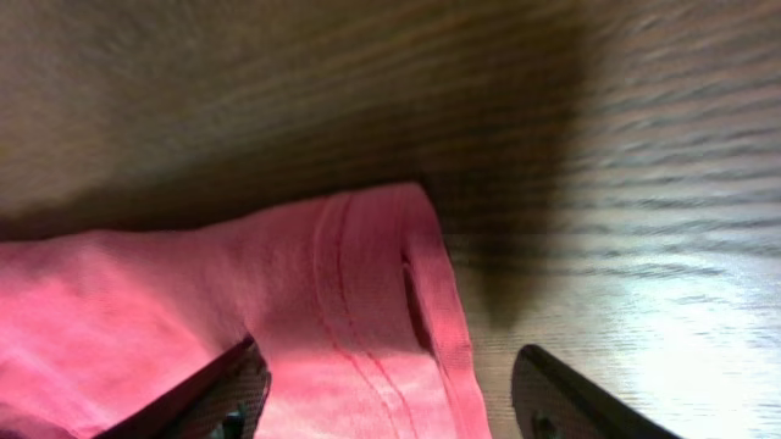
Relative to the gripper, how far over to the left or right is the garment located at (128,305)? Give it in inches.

left by 3.0 inches

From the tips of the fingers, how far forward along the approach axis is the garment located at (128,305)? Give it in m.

0.023 metres

